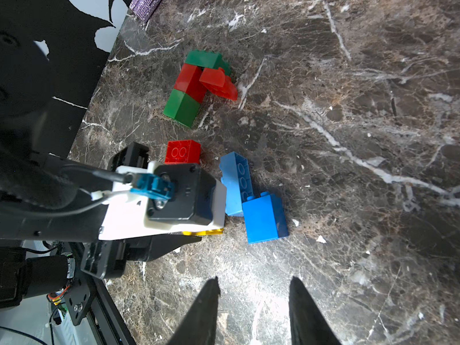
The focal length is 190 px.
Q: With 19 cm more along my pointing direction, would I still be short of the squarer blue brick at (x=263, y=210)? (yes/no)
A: No
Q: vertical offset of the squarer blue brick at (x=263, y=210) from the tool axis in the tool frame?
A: 2.2 cm down
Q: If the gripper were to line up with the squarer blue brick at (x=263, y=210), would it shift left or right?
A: right
